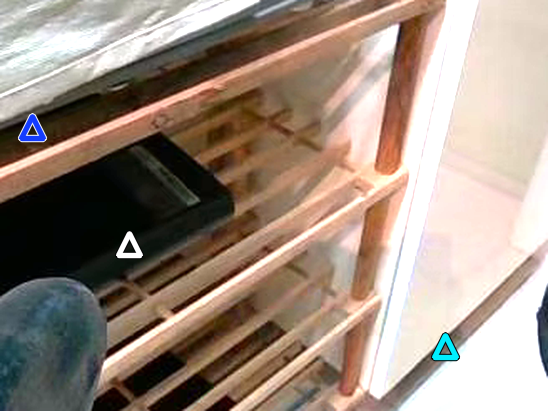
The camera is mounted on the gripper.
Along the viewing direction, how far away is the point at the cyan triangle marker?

104.2 cm.

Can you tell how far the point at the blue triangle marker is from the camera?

36.8 cm.

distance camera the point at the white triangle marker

53.3 cm.

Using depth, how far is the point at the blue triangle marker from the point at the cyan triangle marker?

83.0 cm.

